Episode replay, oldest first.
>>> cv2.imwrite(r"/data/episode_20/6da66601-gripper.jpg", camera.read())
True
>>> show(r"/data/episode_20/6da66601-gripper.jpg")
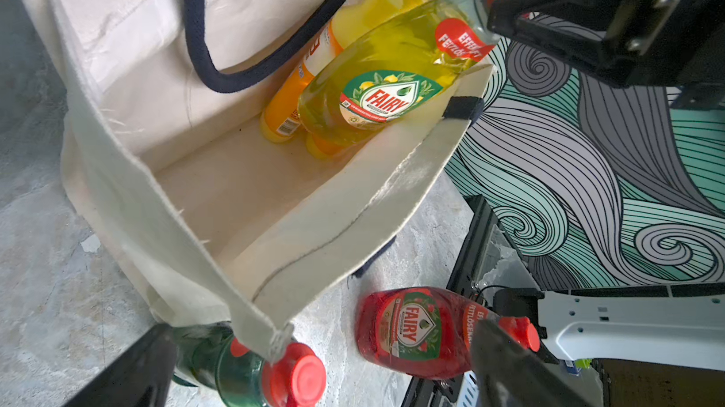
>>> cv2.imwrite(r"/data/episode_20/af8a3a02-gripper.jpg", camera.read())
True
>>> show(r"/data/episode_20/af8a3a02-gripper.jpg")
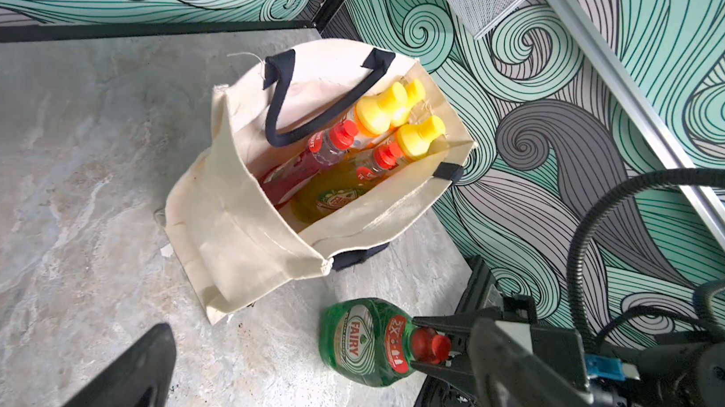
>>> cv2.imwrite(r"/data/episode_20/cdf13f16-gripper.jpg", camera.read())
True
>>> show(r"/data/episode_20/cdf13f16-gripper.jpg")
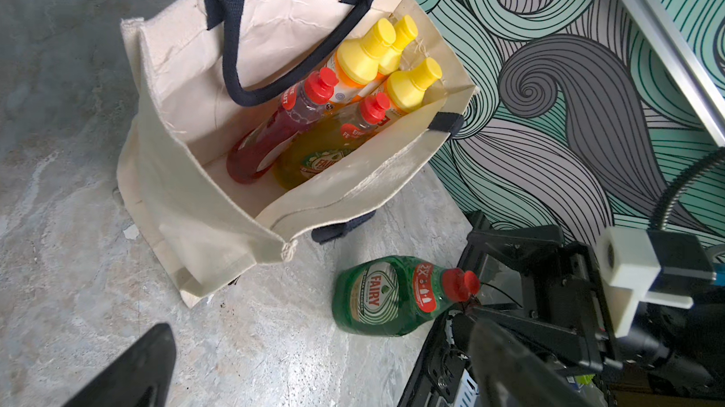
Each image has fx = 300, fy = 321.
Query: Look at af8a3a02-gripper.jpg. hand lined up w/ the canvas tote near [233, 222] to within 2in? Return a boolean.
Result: False
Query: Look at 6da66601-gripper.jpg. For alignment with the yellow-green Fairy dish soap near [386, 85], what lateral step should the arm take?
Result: Right: 2.0in
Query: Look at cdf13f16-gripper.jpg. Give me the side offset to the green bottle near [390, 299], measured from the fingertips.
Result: Right: 3.2in
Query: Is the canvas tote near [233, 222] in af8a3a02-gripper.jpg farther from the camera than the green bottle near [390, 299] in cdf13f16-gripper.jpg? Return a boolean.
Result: False
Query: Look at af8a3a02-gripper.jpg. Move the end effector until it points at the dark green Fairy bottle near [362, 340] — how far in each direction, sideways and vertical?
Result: Right: 2.0in, then down: 10.1in
